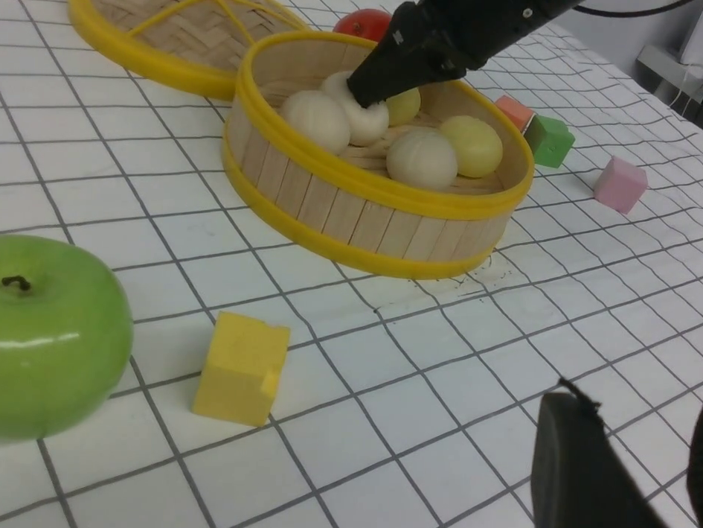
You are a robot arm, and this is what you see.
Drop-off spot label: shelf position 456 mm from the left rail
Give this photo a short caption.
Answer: Robot gripper reaching into a bamboo steamer
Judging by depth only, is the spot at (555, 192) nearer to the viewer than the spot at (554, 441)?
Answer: Nope.
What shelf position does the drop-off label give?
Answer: 456 mm
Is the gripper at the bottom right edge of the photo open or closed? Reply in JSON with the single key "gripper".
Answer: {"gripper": "open"}
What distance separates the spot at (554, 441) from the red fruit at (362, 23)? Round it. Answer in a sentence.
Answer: That's roughly 20 inches.
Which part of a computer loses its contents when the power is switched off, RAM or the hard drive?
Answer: RAM
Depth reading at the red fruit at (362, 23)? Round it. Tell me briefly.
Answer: 22 inches or so.
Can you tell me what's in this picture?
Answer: A black robot gripper reaches into a yellow-rimmed bamboo steamer holding white and yellowish round items, with a green apple and coloured blocks around it on a white surface with a dark grid.
